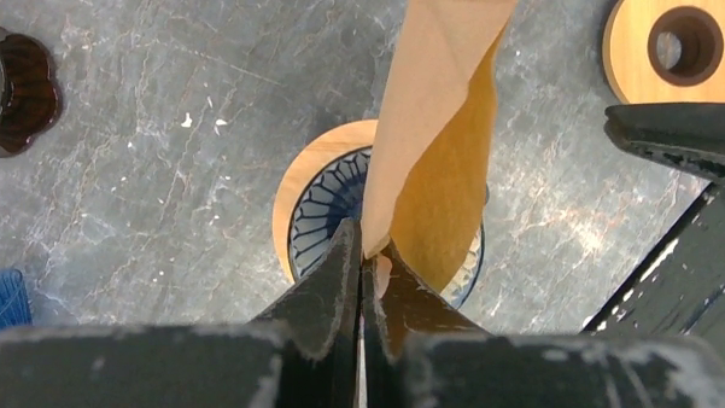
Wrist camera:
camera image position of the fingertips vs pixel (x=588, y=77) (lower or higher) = lower
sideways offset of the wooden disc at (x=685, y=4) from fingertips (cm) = right: 24
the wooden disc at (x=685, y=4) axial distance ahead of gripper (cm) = 26
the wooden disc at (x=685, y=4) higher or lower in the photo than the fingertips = higher
